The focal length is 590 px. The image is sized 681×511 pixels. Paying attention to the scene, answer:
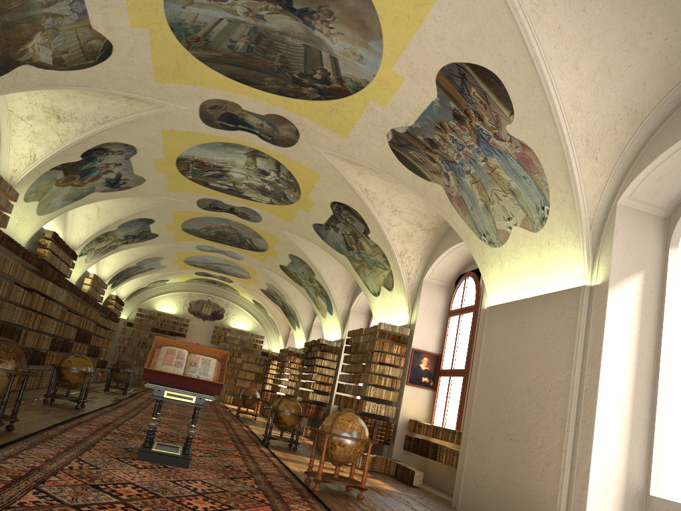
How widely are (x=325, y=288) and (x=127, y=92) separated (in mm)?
13003

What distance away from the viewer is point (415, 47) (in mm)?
9407

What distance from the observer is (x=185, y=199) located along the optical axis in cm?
2098

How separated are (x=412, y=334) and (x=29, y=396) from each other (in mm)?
10650

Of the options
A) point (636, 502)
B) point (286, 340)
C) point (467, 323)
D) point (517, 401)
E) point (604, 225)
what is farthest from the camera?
point (286, 340)

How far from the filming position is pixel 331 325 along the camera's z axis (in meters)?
25.6

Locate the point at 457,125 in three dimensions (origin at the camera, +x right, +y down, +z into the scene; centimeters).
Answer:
(206, -251, 1042)

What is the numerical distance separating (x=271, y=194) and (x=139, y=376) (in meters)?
24.3

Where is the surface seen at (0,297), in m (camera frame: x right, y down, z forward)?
(-9.11, 0.82, 15.79)

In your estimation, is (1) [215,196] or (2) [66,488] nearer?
(2) [66,488]

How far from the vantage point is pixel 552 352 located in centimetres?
948

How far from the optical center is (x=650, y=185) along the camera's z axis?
877cm

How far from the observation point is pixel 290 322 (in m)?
34.4

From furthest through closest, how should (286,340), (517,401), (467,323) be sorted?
1. (286,340)
2. (467,323)
3. (517,401)

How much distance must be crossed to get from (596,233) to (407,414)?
8213mm

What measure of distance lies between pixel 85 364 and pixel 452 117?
1141 cm

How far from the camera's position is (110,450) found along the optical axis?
379 inches

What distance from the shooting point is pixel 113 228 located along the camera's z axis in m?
22.6

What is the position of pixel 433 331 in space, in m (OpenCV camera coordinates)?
(2.58, 1.78, 16.30)

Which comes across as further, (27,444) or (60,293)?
(60,293)

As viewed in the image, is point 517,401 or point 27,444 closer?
point 27,444

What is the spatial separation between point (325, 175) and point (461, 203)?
4728mm

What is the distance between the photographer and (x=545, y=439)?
9084 millimetres
